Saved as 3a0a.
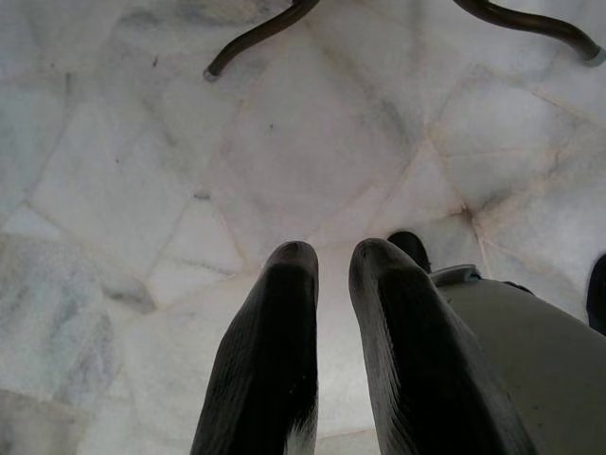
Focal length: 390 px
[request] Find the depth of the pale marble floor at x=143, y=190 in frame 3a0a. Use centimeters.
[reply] 75.6
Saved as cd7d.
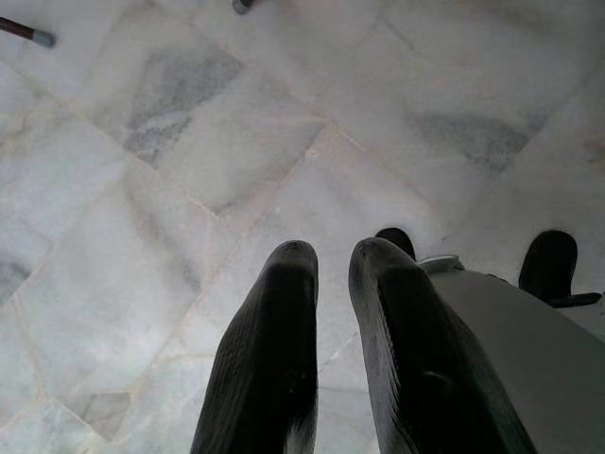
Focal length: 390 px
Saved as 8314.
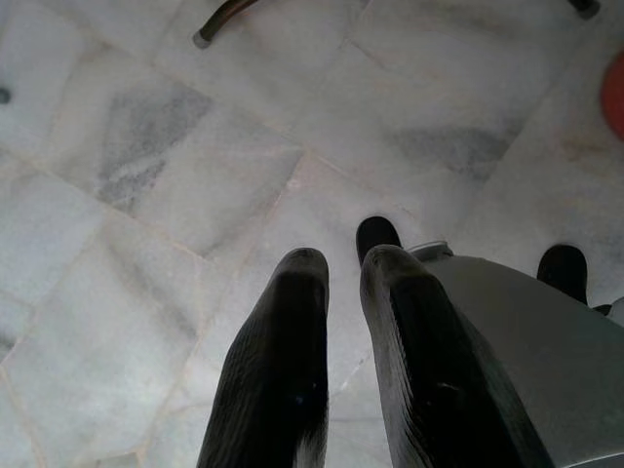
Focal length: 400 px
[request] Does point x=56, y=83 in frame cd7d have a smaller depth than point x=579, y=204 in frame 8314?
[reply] No.
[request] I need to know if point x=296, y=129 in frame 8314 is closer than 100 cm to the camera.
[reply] Yes.
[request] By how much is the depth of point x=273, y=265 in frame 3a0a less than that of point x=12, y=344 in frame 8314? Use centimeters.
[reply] 64.2
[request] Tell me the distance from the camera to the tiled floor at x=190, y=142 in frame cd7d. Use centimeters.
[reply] 70.1
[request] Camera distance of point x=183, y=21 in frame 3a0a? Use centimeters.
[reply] 74.8
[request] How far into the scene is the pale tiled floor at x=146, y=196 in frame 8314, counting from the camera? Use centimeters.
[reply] 69.9
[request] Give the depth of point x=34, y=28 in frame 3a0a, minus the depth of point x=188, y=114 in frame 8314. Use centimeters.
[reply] 16.3
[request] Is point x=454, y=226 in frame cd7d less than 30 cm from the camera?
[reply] No.
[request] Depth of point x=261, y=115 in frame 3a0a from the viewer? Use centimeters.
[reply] 70.7
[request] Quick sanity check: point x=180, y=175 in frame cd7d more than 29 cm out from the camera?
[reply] Yes.
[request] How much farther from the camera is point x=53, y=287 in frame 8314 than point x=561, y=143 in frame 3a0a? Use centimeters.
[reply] 10.8
